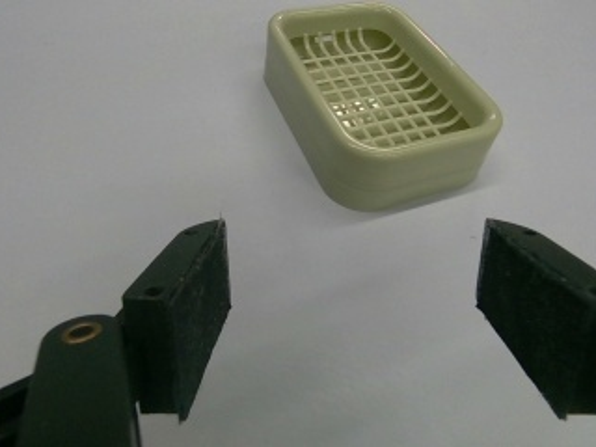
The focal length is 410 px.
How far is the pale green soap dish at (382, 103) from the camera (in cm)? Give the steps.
Real size ≈ 9.2 cm
Edges: (297, 139), (448, 57)
Size in pixels = √((448 − 297)² + (139 − 57)²) = 172 px
Distance = focal length × real size ÷ size in pixels = 410 × 9.2 ÷ 172 = 21.9 cm
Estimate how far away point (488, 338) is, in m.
0.156
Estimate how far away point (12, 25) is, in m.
0.247
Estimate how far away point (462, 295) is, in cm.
16.6
